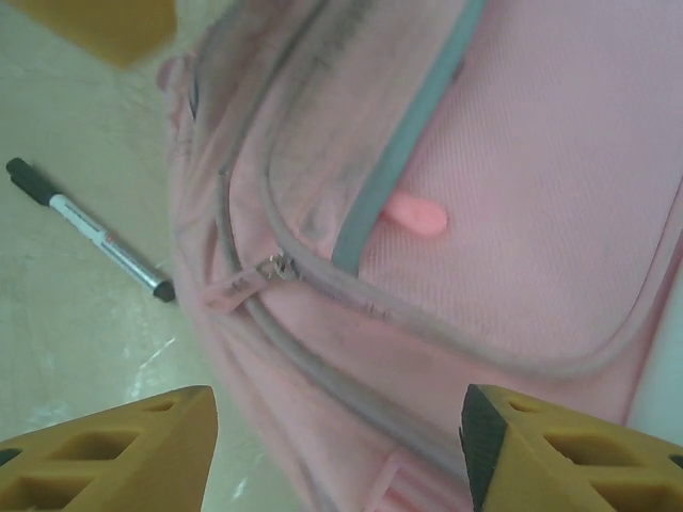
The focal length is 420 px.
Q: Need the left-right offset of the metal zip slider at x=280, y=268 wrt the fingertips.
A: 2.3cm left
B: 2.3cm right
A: A
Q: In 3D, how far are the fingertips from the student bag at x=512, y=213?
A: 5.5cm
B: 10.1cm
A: B
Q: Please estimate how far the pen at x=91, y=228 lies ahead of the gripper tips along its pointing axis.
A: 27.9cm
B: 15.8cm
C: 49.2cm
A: B
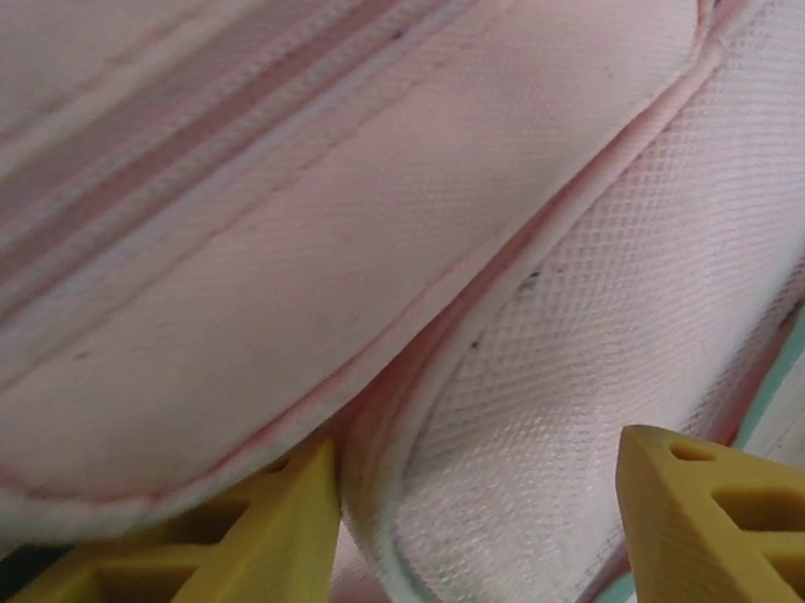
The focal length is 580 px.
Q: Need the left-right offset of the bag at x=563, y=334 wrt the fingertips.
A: 1.5cm right
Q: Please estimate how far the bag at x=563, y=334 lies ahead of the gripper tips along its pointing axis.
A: 1.1cm
